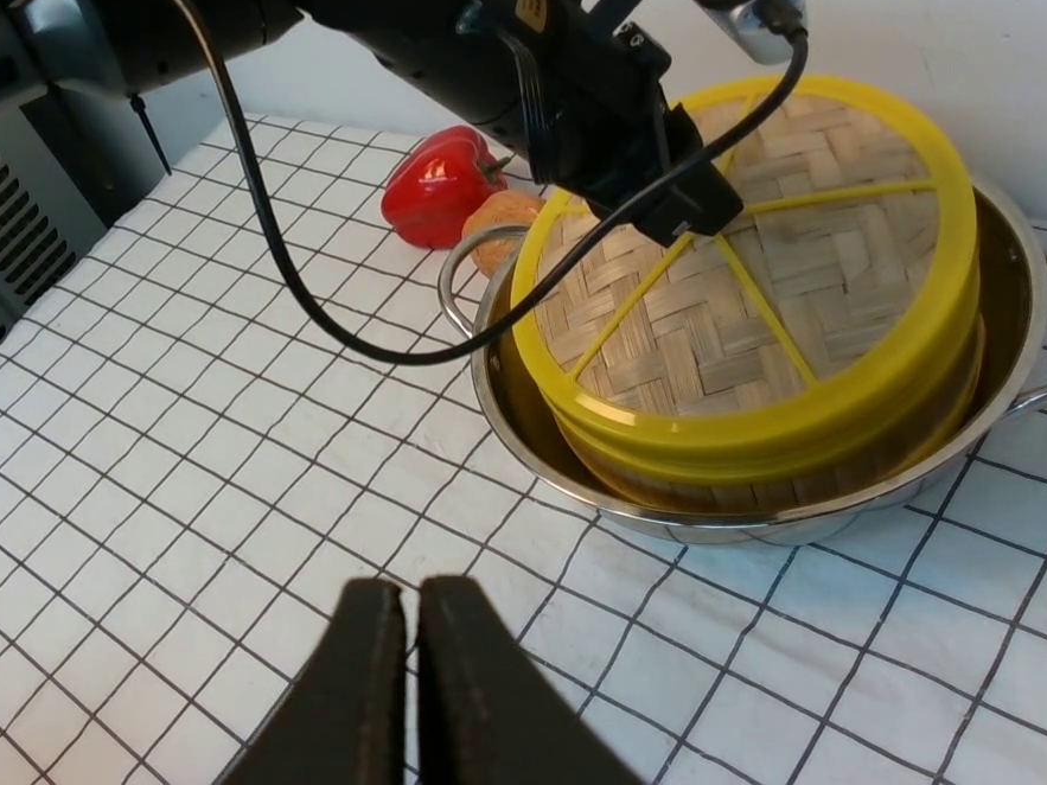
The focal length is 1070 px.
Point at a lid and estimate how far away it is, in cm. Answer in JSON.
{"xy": [704, 326], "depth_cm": 51.9}
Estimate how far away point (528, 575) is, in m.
0.585
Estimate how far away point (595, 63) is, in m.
0.429
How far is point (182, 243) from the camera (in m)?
0.957
